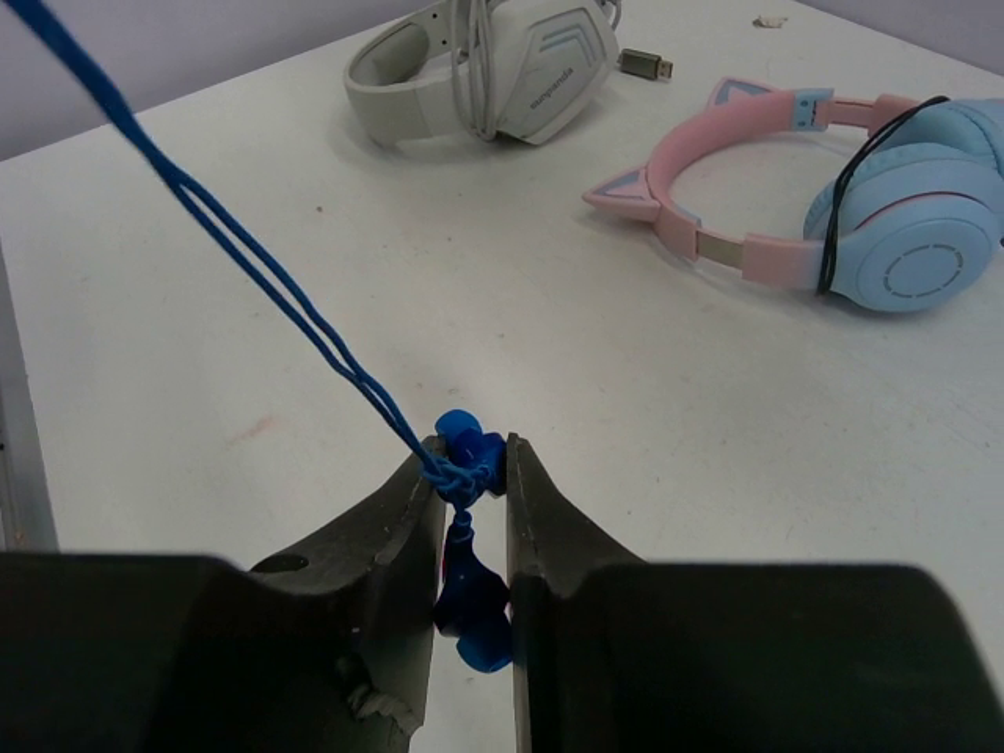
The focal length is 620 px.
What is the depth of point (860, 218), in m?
0.297
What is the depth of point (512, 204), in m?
0.424
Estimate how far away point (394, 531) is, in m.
0.088
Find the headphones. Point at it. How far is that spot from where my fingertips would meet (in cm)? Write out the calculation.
Where the fingertips would meet: at (476, 454), depth ≈ 14.9 cm
Headphones: at (531, 61), depth ≈ 40.6 cm
Forward = object depth - fingertip depth = 40.6 - 14.9 = 25.7 cm
Right of the fingertips ≈ 2.5 cm
Down from the fingertips ≈ -23.2 cm
Straight-line distance = √(forward² + right² + down²) = √(25.7² + 2.5² + (-23.2)²) = 34.7 cm
